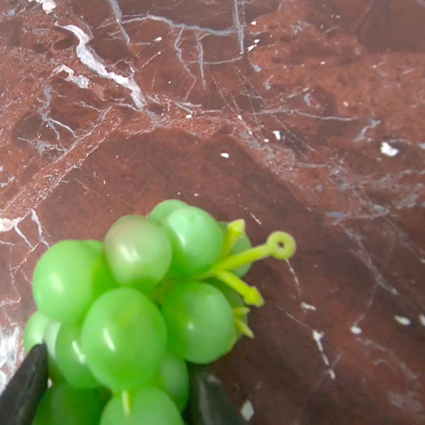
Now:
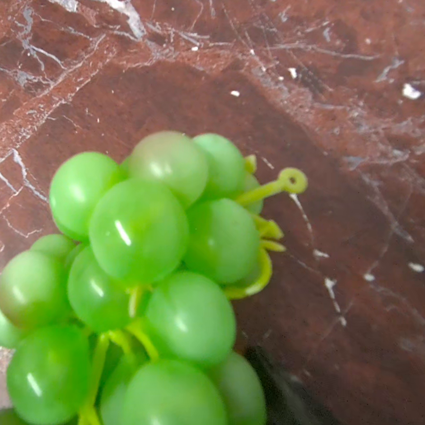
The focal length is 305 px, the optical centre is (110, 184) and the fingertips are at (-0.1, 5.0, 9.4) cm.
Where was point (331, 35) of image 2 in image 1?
[311, 100]
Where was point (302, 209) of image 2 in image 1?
[289, 263]
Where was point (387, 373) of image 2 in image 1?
out of view
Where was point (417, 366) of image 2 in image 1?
[408, 423]
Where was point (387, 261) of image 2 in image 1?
[373, 314]
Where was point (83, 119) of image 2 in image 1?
[91, 181]
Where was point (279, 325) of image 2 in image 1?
[269, 377]
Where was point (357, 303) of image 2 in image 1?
[344, 356]
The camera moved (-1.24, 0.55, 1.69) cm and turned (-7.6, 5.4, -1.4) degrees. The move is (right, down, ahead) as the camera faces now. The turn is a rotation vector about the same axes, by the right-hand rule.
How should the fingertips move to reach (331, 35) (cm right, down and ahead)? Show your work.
Match in image 1: (311, 100)
Lens distortion: small
With the camera's turn undone = (311, 100) rotated by (7.6, -5.4, 1.4) degrees = (282, 65)
Disparity in x = 282 - 331 = -49 px
Pixels from centre = 282 - 110 = 172 px
Depth = (focal length * move right - pixels from centre * move ahead) / disparity = (305 * (-1.24) - 172 * 1.69) / (-49) = (-378.2 - 290.68) / (-49) = -668.88 / (-49) = 13.7 cm
Right of the camera ~ 10.0 cm
Down from the camera ~ -6.3 cm
Offset = (right, down, depth) - fingertips = (10.0, -6.3, 13.7) - (-0.1, 5.0, 9.4) = (10.1, -11.3, 4.3) cm
Would closing now pinch that exact spot? no
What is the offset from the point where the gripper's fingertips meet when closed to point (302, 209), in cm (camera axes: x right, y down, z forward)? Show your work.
Match in image 1: (289, 263)
Lens distortion: small
With the camera's turn undone = (289, 263) rotated by (7.6, -5.4, 1.4) degrees = (247, 222)
Disparity in x = 247 - 302 = -55 px
Pixels from centre = 247 - 110 = 137 px
Depth = (focal length * move right - pixels from centre * move ahead) / disparity = (305 * (-1.24) - 137 * 1.69) / (-55) = (-378.2 - 231.53) / (-55) = -609.73 / (-55) = 11.1 cm
Right of the camera = (x - centre x) * depth / focal length = (302 - 110) * 11.1 / 305 = 7.0 cm
Down from the camera = (y - centre y) * depth / focal length = (209 - 184) * 11.1 / 305 = 0.9 cm
Offset = (right, down, depth) - fingertips = (7.0, 0.9, 11.1) - (-0.1, 5.0, 9.4) = (7.1, -4.1, 1.7) cm
Would closing now pinch that exact spot? no
